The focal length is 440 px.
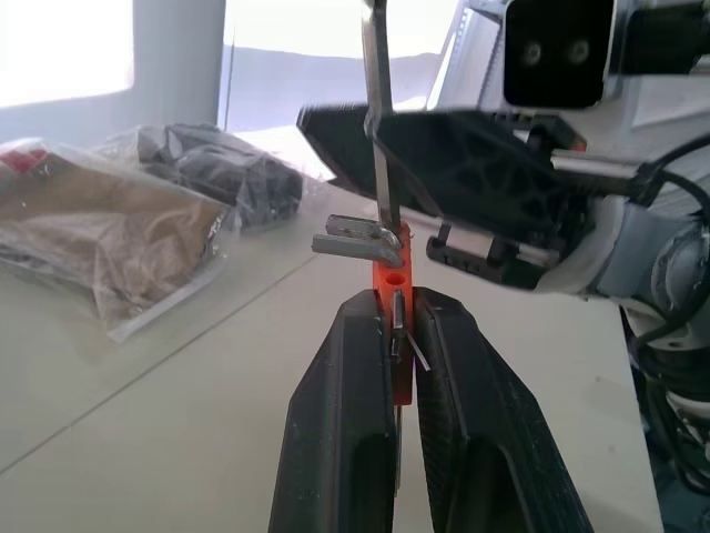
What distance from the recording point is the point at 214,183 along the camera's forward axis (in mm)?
508

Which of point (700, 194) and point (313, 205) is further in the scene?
point (313, 205)

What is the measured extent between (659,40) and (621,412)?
390mm

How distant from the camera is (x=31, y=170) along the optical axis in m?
0.434

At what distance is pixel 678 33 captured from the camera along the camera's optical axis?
13.7 cm

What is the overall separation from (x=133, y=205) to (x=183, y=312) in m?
0.127

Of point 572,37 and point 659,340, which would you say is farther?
point 659,340

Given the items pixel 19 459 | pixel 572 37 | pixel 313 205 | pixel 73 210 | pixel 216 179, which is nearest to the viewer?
pixel 572 37

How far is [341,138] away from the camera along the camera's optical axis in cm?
9.9

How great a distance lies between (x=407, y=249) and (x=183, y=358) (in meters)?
0.296

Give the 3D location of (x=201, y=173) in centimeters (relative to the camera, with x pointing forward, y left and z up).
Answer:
(51.4, 18.0, 11.2)

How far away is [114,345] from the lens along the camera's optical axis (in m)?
0.336

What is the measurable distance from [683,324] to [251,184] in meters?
0.424

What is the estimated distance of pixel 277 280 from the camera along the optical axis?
47.1 cm

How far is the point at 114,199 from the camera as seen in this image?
429 mm

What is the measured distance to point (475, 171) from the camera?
0.114 metres

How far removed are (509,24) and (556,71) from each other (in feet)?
0.086

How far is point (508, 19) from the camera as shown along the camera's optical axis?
164mm

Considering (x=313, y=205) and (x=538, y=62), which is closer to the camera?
(x=538, y=62)

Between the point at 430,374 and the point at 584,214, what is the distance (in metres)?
0.107

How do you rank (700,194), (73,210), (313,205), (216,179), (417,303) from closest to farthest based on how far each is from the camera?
1. (417,303)
2. (700,194)
3. (73,210)
4. (216,179)
5. (313,205)

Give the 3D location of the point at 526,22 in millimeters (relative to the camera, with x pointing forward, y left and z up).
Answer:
(159, -64, 91)

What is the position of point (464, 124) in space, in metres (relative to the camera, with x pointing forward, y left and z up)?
(0.107, -0.027, 0.035)
